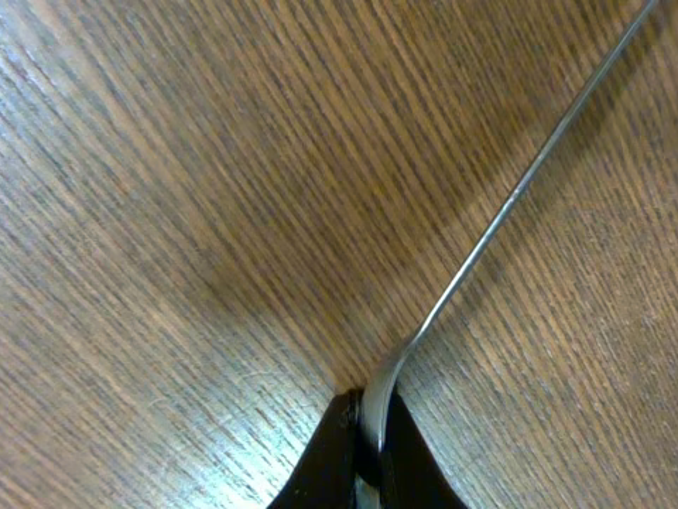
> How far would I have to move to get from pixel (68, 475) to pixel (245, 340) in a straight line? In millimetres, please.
The straight-line distance between pixel (68, 475) and pixel (245, 340) is 48 millimetres.
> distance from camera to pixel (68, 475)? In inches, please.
The depth of pixel (68, 475) is 3.9 inches.
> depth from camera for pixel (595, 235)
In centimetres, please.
Pixel (595, 235) is at a depth of 8.8 centimetres.
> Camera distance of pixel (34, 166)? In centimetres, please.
The camera sees pixel (34, 166) at a depth of 8.2 centimetres.
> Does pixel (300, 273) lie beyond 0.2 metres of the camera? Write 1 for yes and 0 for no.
0
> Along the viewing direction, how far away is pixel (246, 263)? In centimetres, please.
Relative to the camera, pixel (246, 263) sits at a depth of 8.8 centimetres.
